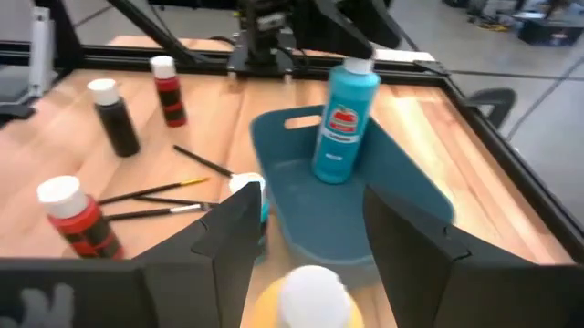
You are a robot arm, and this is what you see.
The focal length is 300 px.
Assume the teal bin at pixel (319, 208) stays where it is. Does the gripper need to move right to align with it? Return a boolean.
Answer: True
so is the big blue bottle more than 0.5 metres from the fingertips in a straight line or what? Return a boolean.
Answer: False
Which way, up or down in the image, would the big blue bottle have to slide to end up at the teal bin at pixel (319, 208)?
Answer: Down.
